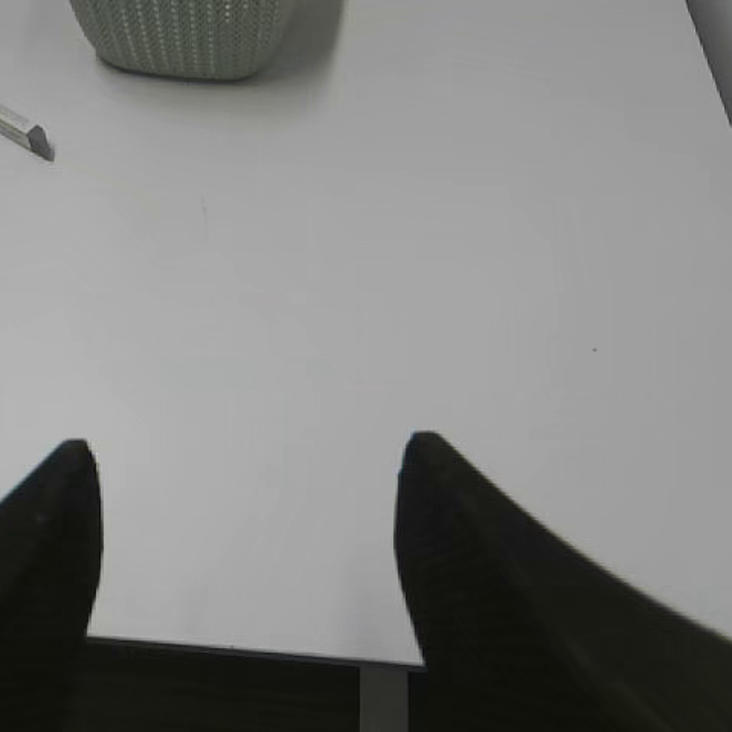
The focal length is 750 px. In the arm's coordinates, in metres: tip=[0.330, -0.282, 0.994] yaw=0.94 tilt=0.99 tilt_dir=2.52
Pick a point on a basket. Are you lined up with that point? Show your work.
Basket: pixel (186, 34)
Going straight down, the gripper lands at: (257, 691)
Error right in the image: about -0.035 m
Error up in the image: about 0.346 m
Image right, in the arm's axes = (cos(yaw), sin(yaw)) = (cos(0.94), sin(0.94)) = (0.590, 0.808)
Image up, in the arm's axes = (-sin(yaw), cos(yaw)) = (-0.808, 0.590)
Move = error right * image right + error up * image up = -0.035 * (0.590, 0.808) + 0.346 * (-0.808, 0.590) = (-0.300, 0.176) m
Target = tip + move = (0.330, -0.282) + (-0.300, 0.176) = (0.030, -0.106) m
Length of the move = sqrt((-0.300)^2 + 0.176^2) = 0.348 m
Lined up (within 0.02 m)? 0.348 >= 0.02, so no
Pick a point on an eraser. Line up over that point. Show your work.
Eraser: pixel (12, 125)
Going straight down, the gripper lands at: (257, 691)
Error right in the image: about -0.137 m
Error up in the image: about 0.301 m
Image right, in the arm's axes = (cos(yaw), sin(yaw)) = (cos(0.94), sin(0.94)) = (0.590, 0.808)
Image up, in the arm's axes = (-sin(yaw), cos(yaw)) = (-0.808, 0.590)
Move = error right * image right + error up * image up = -0.137 * (0.590, 0.808) + 0.301 * (-0.808, 0.590) = (-0.324, 0.067) m
Target = tip + move = (0.330, -0.282) + (-0.324, 0.067) = (0.006, -0.215) m
Length of the move = sqrt((-0.324)^2 + 0.067^2) = 0.331 m
Lined up to begin with (within 0.02 m)? 0.331 >= 0.02, so no
